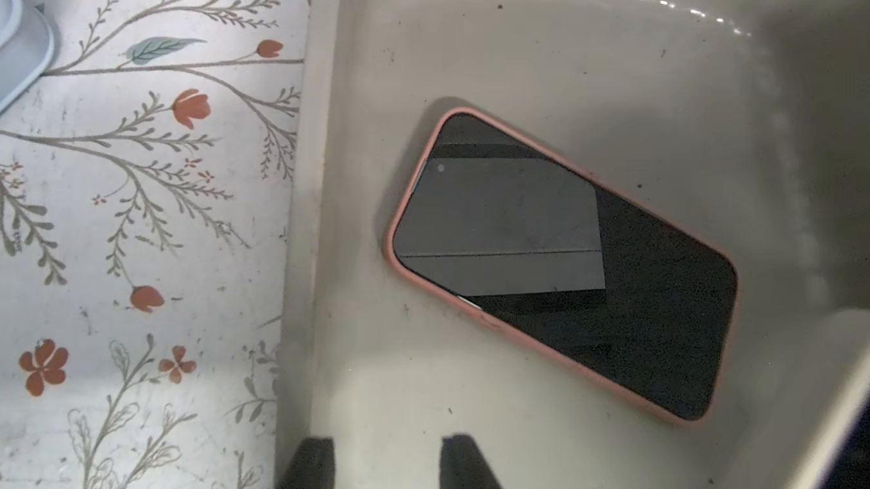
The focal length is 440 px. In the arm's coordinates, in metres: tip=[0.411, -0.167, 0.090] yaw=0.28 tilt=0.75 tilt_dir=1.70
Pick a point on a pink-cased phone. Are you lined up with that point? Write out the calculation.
Pink-cased phone: pixel (422, 281)
Spot straight below the gripper: (354, 410)
Offset right in the image ≈ 0.025 m
Offset up in the image ≈ 0.044 m
Image right, in the arm's axes = (cos(yaw), sin(yaw)) = (cos(0.28), sin(0.28)) = (0.961, 0.276)
Image up, in the arm's axes = (-sin(yaw), cos(yaw)) = (-0.276, 0.961)
Move = offset right * image right + offset up * image up = 0.025 * (0.961, 0.276) + 0.044 * (-0.276, 0.961) = (0.012, 0.049) m
New position = tip + move = (0.411, -0.167) + (0.012, 0.049) = (0.423, -0.118) m
Distance to move = sqrt(0.012^2 + 0.049^2) = 0.050 m
Lined up (within 0.02 m)? 0.050 >= 0.02, so no
